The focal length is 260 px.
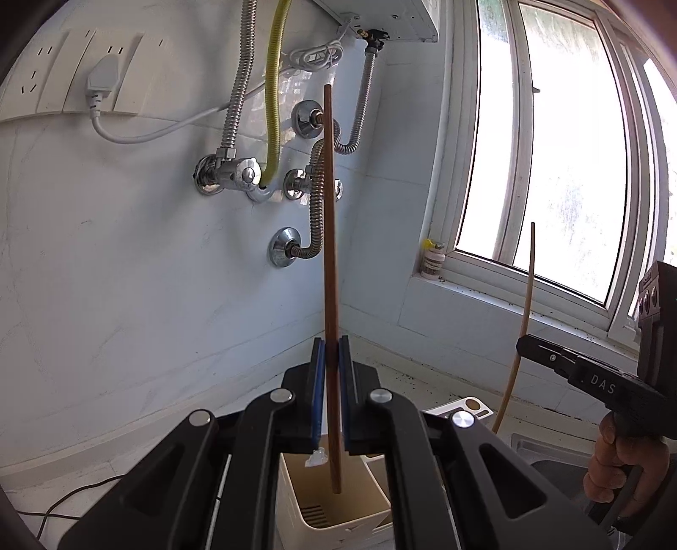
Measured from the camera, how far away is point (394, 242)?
1.722 ft

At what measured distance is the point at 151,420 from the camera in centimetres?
25.4

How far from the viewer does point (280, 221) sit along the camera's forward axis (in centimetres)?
37.3

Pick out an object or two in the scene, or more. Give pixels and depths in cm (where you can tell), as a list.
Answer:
- window [550, 140]
- cream utensil holder [296, 508]
- pale chopstick [524, 322]
- dark brown chopstick [329, 237]: 12.1 cm
- metal hoses [317, 203]

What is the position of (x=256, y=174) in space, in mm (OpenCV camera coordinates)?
(-75, -106, 227)

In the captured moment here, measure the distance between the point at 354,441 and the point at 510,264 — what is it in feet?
1.945

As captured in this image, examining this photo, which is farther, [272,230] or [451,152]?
[451,152]

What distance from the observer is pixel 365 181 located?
53.3 centimetres

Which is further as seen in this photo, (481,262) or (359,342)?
(359,342)

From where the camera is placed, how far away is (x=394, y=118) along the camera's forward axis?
467 mm

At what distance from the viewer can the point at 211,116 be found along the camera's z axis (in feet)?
0.714

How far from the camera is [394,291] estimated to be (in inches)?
21.40

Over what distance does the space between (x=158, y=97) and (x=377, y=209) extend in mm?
456

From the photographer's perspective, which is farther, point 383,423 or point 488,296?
point 488,296

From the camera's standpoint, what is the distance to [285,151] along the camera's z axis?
32.8 cm

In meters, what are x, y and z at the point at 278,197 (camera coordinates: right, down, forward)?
(-0.080, -0.123, 0.352)

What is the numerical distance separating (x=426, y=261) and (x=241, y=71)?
469mm

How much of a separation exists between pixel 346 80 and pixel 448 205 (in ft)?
1.097
